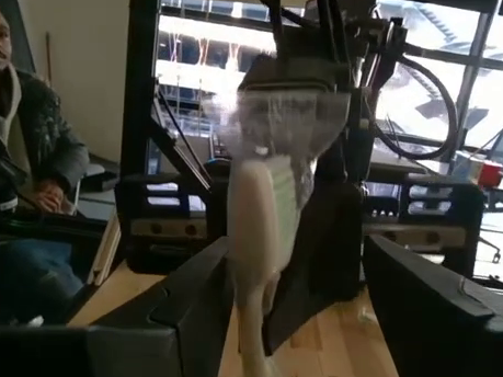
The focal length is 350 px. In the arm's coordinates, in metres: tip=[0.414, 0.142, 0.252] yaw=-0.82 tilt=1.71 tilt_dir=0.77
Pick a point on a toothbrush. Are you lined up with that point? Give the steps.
Toothbrush: at (262, 208)
Spot straight below the gripper: (292, 335)
Gap right in the image ≈ -0.015 m
Gap up in the image ≈ -0.024 m, after correcting for the viewing angle (in raw pixels, the point is above the landing spot)
Image right, in the arm's axes = (cos(yaw), sin(yaw)) = (cos(-0.82), sin(-0.82)) = (0.682, -0.731)
Image up, in the arm's axes = (-sin(yaw), cos(yaw)) = (0.731, 0.682)
Move = gap right × image right + gap up × image up = -0.015 × (0.682, -0.731) + (-0.024) × (0.731, 0.682) = (-0.028, -0.005) m
Goal = tip + move = (0.414, 0.142) + (-0.028, -0.005) = (0.386, 0.137) m
Length of the move = √((-0.028)² + (-0.005)²) = 0.028 m
Lined up (within 0.02 m)? 0.028 ≥ 0.02, so no
